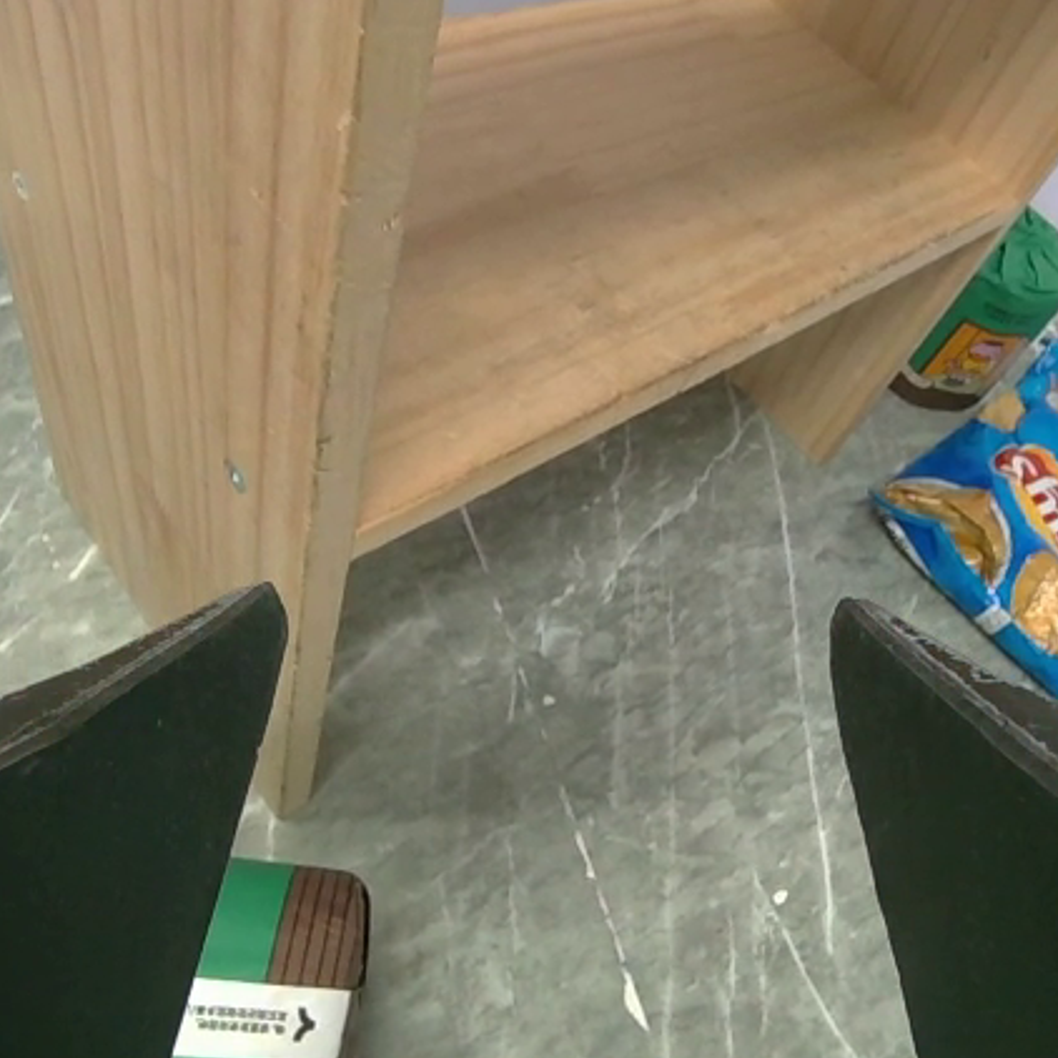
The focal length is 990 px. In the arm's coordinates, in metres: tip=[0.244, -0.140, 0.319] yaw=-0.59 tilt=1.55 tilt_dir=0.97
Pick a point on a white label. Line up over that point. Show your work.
White label: pixel (234, 1021)
Going straight down, the gripper lands at: (372, 961)
Error right in the image ≈ -0.038 m
Error up in the image ≈ -0.024 m
Image right, in the arm's axes = (cos(yaw), sin(yaw)) = (cos(-0.59), sin(-0.59)) = (0.831, -0.556)
Image up, in the arm's axes = (-sin(yaw), cos(yaw)) = (0.556, 0.831)
Move = error right × image right + error up × image up = -0.038 × (0.831, -0.556) + (-0.024) × (0.556, 0.831) = (-0.045, 0.001) m
New position = tip + move = (0.244, -0.140) + (-0.045, 0.001) = (0.199, -0.139) m
Distance to move = √((-0.045)² + 0.001²) = 0.045 m
Lined up before the move (within 0.02 m)? 0.045 ≥ 0.02, so no
